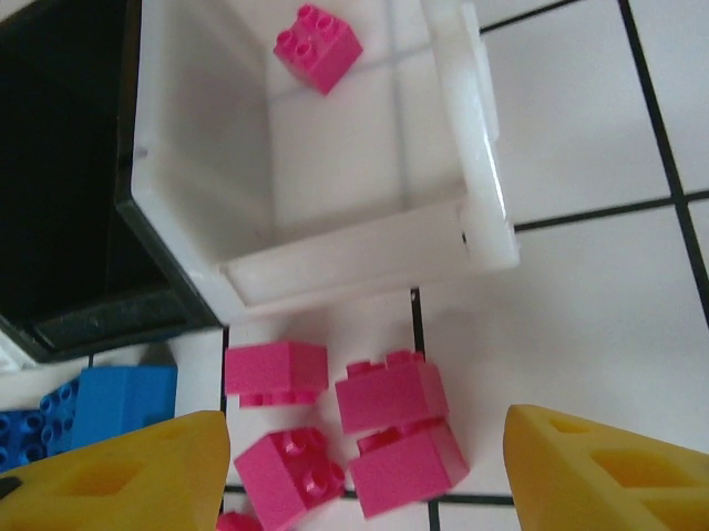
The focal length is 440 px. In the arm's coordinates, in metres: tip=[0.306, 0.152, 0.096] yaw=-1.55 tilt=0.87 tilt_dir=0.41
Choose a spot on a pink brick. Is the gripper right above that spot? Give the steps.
Pink brick: pixel (318, 49)
Spot straight below the gripper: (436, 424)
Gap right in the image ≈ -0.045 m
Gap up in the image ≈ 0.174 m
Image right, in the arm's axes = (cos(yaw), sin(yaw)) = (cos(-1.55), sin(-1.55)) = (0.021, -1.000)
Image up, in the arm's axes = (-sin(yaw), cos(yaw)) = (1.000, 0.021)
Move = gap right * image right + gap up * image up = -0.045 * (0.021, -1.000) + 0.174 * (1.000, 0.021) = (0.173, 0.049) m
Target = tip + move = (0.306, 0.152) + (0.173, 0.049) = (0.479, 0.201) m
Length of the move = sqrt(0.173^2 + 0.049^2) = 0.180 m
Lined up (within 0.02 m)? 0.180 >= 0.02, so no
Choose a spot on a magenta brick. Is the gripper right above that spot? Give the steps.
Magenta brick: pixel (286, 470)
Spot straight below the gripper: (436, 424)
Gap right in the image ≈ -0.054 m
Gap up in the image ≈ -0.015 m
Image right, in the arm's axes = (cos(yaw), sin(yaw)) = (cos(-1.55), sin(-1.55)) = (0.021, -1.000)
Image up, in the arm's axes = (-sin(yaw), cos(yaw)) = (1.000, 0.021)
Move = gap right * image right + gap up * image up = -0.054 * (0.021, -1.000) + (-0.015) * (1.000, 0.021) = (-0.016, 0.054) m
Target = tip + move = (0.306, 0.152) + (-0.016, 0.054) = (0.290, 0.206) m
Length of the move = sqrt((-0.016)^2 + 0.054^2) = 0.056 m
Lined up (within 0.02 m)? 0.056 >= 0.02, so no
